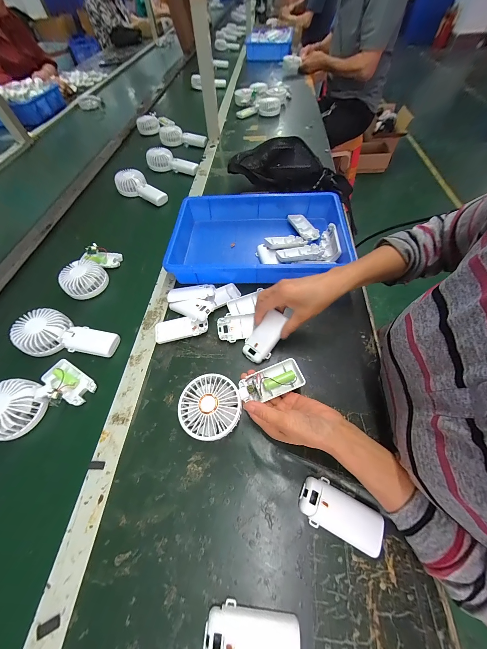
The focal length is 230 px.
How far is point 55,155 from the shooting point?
3.744ft

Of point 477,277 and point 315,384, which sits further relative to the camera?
point 315,384

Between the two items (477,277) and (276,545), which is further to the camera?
(276,545)

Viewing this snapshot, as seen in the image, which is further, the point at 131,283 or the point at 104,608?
the point at 131,283

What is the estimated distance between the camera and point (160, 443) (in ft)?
1.09

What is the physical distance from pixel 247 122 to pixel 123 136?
562mm

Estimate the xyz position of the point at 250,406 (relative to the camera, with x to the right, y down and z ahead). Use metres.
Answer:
(0.008, 0.106, 0.293)

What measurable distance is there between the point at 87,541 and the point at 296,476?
26.8cm

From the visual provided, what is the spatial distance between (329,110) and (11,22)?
222.1cm

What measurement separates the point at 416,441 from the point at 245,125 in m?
1.27

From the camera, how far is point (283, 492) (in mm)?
293

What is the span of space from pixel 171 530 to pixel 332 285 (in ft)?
1.24

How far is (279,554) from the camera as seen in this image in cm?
26.3

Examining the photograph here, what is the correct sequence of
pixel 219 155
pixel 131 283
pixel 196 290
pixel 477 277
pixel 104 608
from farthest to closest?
1. pixel 219 155
2. pixel 131 283
3. pixel 196 290
4. pixel 104 608
5. pixel 477 277

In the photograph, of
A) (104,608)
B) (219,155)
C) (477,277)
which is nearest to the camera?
(477,277)

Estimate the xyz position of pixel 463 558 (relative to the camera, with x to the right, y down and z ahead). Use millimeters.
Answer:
(211, 225, 218)

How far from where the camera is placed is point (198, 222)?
61.1 centimetres

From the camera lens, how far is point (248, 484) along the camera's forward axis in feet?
0.98

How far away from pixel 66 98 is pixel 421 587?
2.43 metres

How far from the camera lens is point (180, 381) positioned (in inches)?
14.93

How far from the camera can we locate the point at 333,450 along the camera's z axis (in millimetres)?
263

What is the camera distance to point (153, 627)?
238 mm

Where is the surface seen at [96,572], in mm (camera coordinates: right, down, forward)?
(-169, 285, 261)
